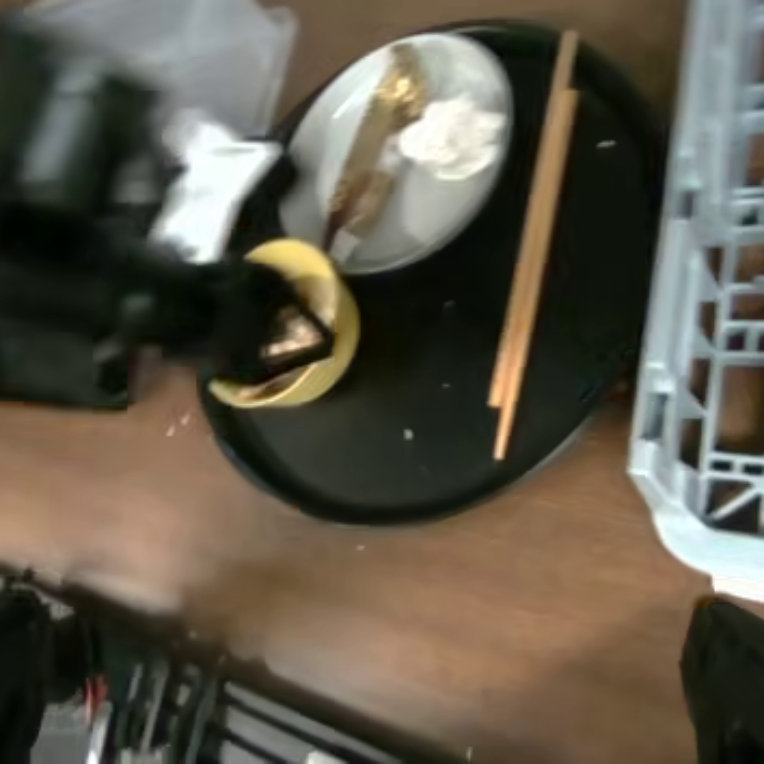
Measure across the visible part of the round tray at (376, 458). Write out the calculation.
Real size ≈ 33.6 cm
Edges: (323, 519), (614, 69)
Size in pixels = √((614 − 323)² + (519 − 69)²) = 536 px
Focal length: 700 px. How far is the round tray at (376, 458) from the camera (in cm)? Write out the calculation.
Depth = focal length × real size ÷ size in pixels = 700 × 33.6 ÷ 536 = 43.9 cm
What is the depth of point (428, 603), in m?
0.415
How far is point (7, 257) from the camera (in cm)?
28.4
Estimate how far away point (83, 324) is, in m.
0.315
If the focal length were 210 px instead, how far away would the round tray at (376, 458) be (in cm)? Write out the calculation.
Depth = focal length × real size ÷ size in pixels = 210 × 33.6 ÷ 536 = 13.2 cm
